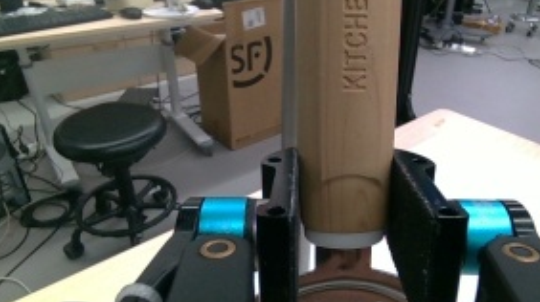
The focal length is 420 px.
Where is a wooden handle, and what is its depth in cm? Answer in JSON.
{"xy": [349, 79], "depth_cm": 8.9}
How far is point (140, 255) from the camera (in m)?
0.516
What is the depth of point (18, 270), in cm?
134.3
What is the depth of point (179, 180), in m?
1.742
